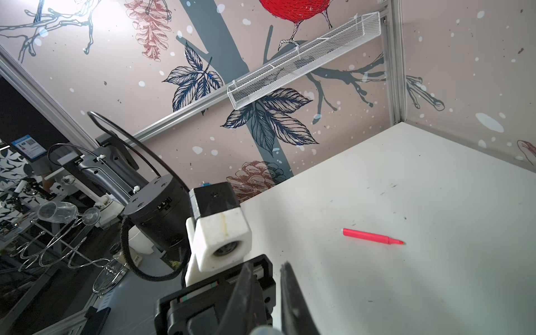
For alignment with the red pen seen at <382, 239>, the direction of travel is right.
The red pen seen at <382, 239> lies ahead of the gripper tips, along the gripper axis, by 23.1 centimeters.
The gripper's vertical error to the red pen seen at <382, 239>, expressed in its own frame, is 23.0 centimeters down.
